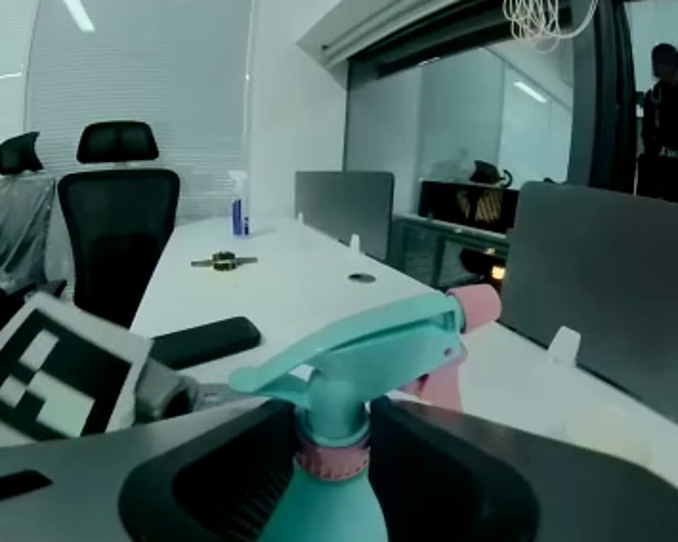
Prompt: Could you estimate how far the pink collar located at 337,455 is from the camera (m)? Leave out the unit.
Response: 0.097

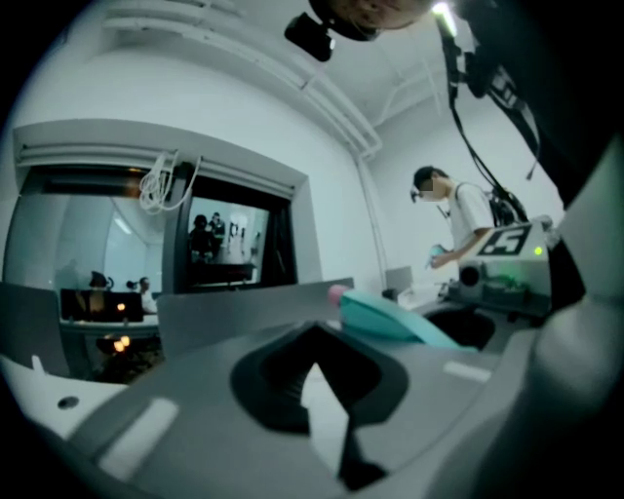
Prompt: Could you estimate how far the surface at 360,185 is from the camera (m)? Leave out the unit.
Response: 1.818

